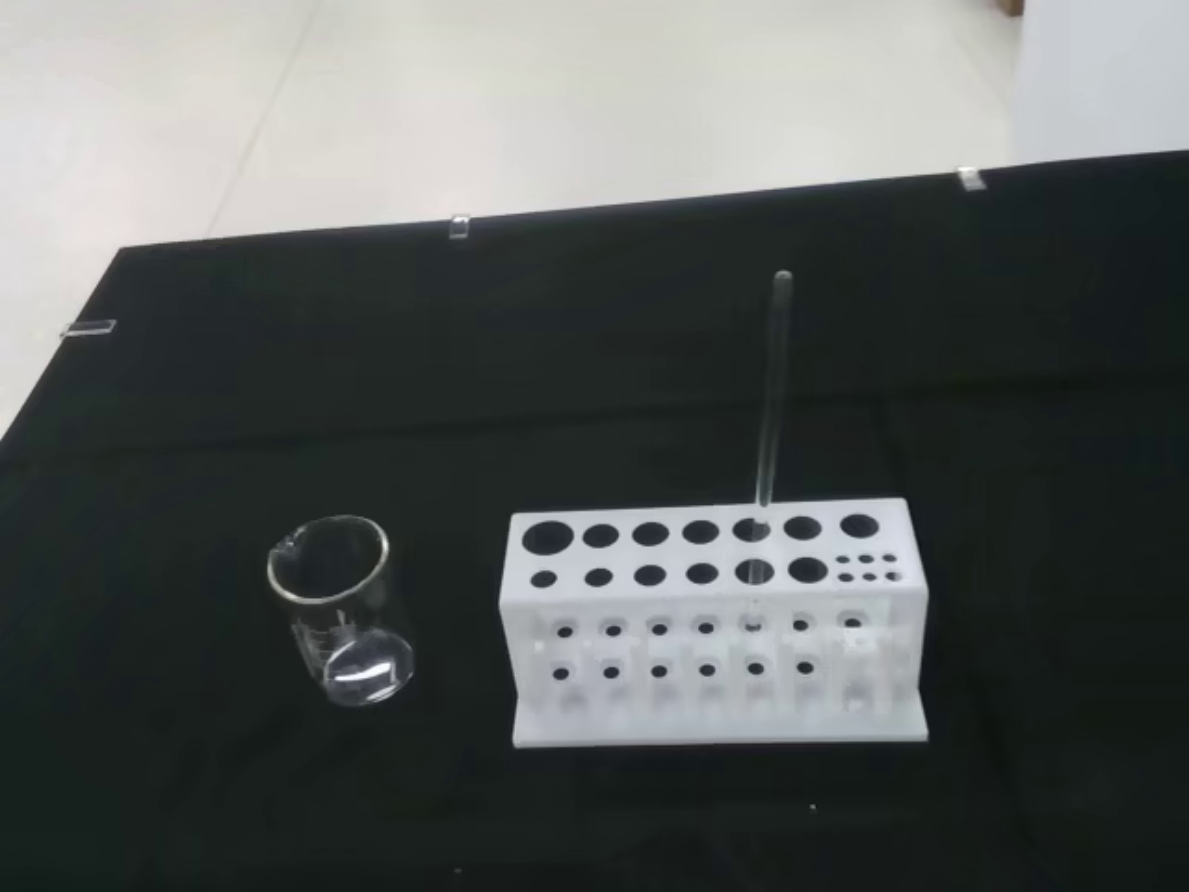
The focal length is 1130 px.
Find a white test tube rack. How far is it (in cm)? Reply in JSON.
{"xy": [716, 623], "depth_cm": 62.0}
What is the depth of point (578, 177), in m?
2.660
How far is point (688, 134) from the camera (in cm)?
277.6
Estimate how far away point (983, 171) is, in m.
1.116
